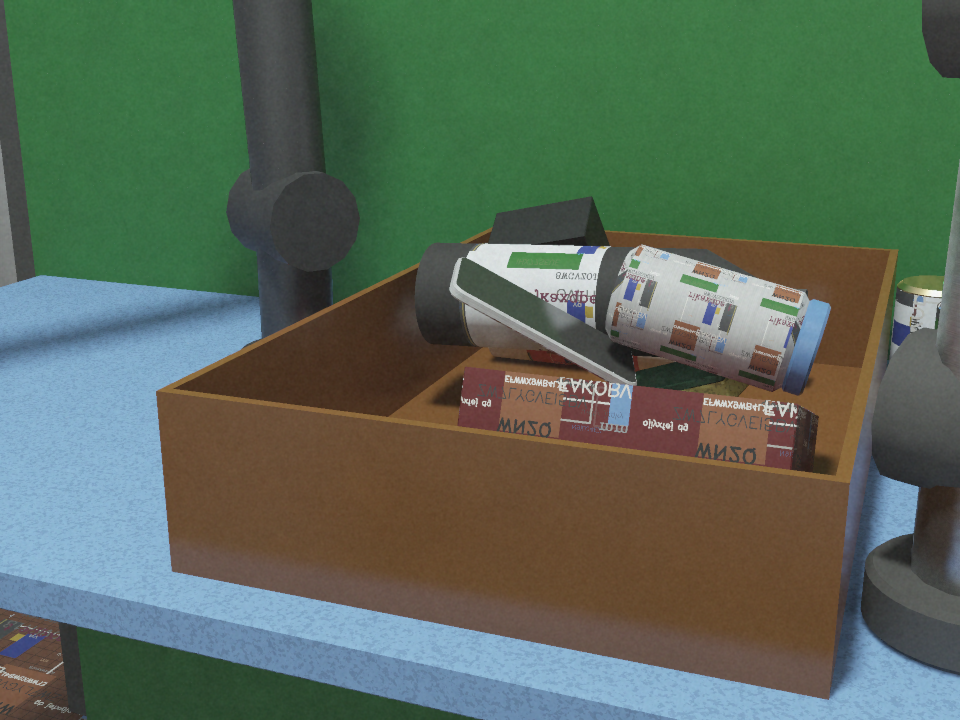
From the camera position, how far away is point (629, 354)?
0.876m

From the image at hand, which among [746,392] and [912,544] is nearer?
[912,544]

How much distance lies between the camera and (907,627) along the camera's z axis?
0.628m

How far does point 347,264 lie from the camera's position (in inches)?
54.08

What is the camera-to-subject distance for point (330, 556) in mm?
687

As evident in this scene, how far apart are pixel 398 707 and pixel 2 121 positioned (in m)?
1.040

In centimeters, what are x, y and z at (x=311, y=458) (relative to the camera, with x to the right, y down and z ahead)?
(-9.7, 5.7, 67.3)

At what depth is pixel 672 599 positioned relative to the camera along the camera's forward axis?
0.614 metres

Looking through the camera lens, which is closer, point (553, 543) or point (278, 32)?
point (553, 543)

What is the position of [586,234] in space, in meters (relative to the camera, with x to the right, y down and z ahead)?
(0.096, -0.113, 1.049)

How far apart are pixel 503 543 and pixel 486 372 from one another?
0.420 feet

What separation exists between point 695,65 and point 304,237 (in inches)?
17.28

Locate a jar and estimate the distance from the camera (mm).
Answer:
[716,320], 800 mm

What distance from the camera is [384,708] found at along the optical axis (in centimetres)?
153.5

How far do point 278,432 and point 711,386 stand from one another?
1.103ft

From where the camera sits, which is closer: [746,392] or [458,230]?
[746,392]

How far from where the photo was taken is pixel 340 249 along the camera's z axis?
1.037 m

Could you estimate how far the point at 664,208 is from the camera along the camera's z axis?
1.215 meters
